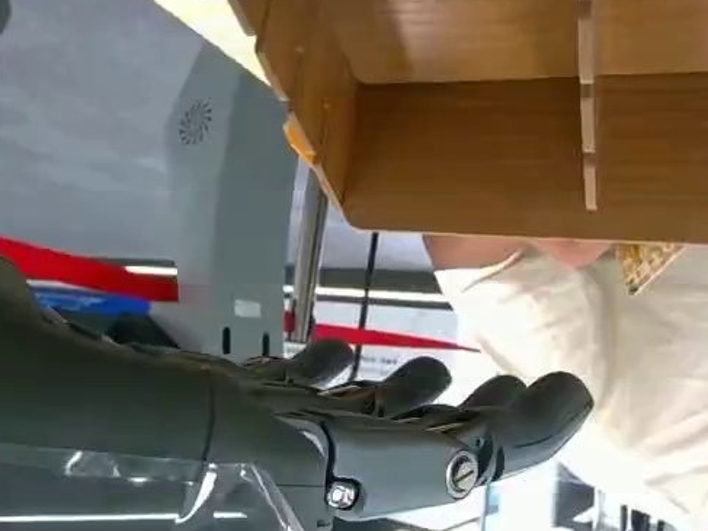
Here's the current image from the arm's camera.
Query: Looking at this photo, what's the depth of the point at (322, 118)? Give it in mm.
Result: I'd estimate 234 millimeters.
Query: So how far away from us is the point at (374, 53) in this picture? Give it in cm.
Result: 24.5 centimeters.
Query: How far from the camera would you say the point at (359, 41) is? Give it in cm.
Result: Close to 24.0 centimeters.
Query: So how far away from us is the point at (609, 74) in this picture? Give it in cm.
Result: 22.3 centimeters or so.
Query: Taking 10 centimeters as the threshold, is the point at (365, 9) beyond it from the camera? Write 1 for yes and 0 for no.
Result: 1
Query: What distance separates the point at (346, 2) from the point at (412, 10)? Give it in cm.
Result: I'd say 2.4 centimeters.
